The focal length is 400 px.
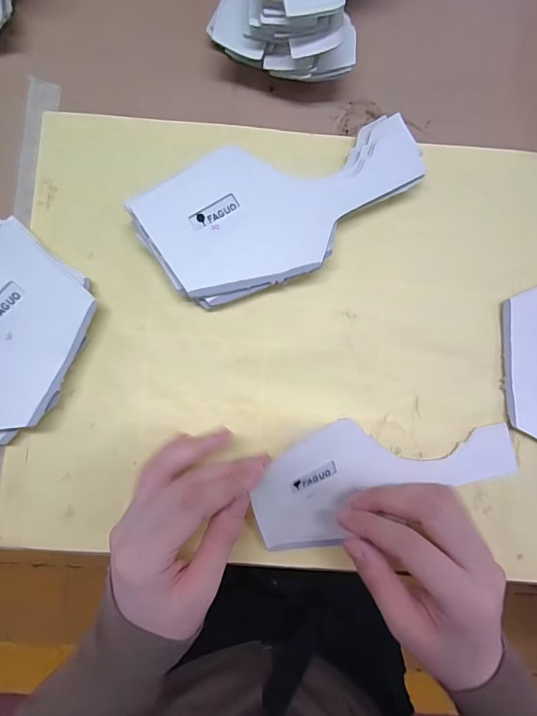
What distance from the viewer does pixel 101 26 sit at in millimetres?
296

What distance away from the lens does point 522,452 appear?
0.938 feet

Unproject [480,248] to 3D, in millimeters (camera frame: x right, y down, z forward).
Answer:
(156, -80, 290)

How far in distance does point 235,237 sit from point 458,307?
0.168 m

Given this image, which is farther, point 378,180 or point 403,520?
point 378,180

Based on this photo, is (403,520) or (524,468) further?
(524,468)

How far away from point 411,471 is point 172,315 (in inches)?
8.14

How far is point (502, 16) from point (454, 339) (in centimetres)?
26.2

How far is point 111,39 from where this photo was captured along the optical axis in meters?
0.297

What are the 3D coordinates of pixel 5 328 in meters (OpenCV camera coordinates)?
(-0.173, -0.019, 0.260)

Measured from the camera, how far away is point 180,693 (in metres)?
0.340

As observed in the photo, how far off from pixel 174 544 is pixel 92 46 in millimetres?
354

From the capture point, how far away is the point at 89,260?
29.3 centimetres

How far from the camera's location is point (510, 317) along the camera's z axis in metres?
0.287

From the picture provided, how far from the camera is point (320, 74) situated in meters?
0.268

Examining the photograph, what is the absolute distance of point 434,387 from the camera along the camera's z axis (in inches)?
11.31

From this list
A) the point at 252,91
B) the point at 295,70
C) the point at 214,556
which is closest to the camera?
the point at 214,556

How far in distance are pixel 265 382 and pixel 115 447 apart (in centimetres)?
11.6

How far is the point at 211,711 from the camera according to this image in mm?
328

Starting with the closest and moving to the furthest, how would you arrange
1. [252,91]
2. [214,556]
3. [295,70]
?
[214,556] < [295,70] < [252,91]

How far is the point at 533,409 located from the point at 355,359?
0.133 m

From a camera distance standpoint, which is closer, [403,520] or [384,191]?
[403,520]

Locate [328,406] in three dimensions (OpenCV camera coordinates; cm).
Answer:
(4.3, 3.5, 28.7)
